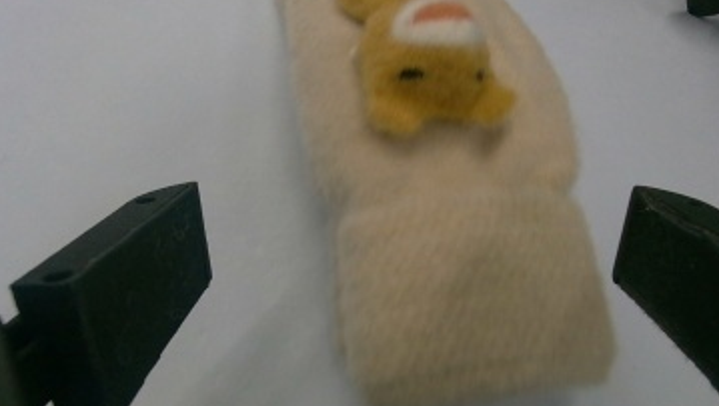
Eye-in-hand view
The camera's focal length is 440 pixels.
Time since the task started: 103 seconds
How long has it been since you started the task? It has been 103 seconds since I started the task.
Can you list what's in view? Beige knitted item, yellow animal figure, dark gripper jaws, white surface
For this image, determine the depth of the spot at pixel (99,41). I need it in metres. Number only. 0.187
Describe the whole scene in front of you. A soft beige knitted item, looking like a mitten or sock, lies on a plain white surface. A yellow animal figure with a pale muzzle is attached to it and appears upside down from my view. My dark gripper jaws are on either side, and the image is a little blurry.
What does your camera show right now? A fuzzy beige knitted item with a yellow animal figure on it lies on a white surface between my two dark gripper jaws.
depth of the spot at pixel (233,287) relative to the glove at (471,293), how much more
I need it in metres. Number only. 0.042
Tell me the distance between the yellow plush animal at (431,67) and the glove at (471,293). I need it in metres. Number only. 0.063
Tell me how far into the scene the yellow plush animal at (431,67) sits, measured from the camera. I need it in metres. Number only. 0.121
